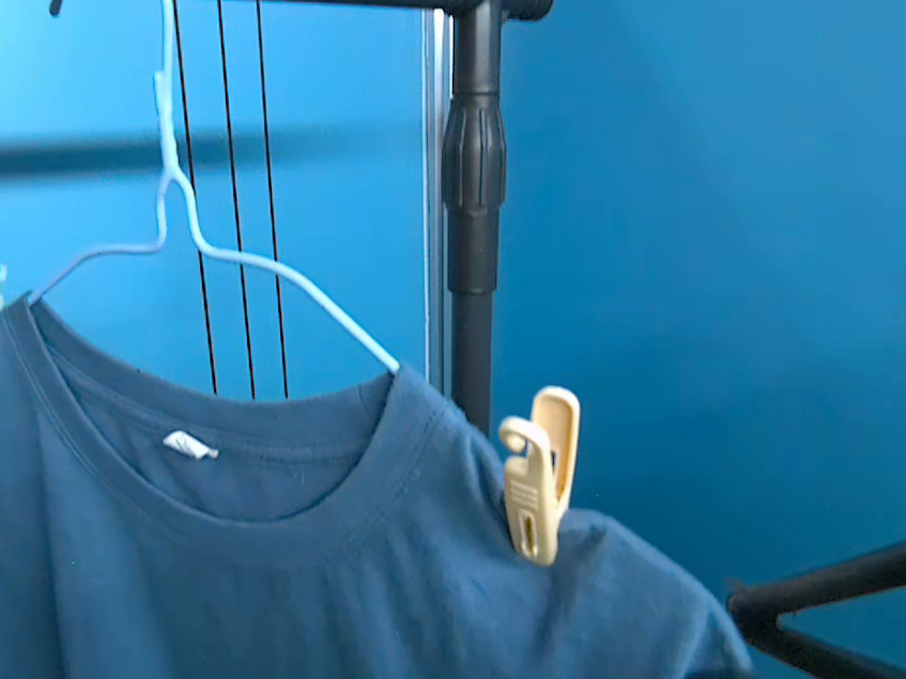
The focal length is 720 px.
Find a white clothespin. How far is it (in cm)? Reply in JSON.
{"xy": [538, 440], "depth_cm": 20.2}
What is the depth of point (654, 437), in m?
0.624
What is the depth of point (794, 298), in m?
0.513
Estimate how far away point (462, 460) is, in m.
0.228
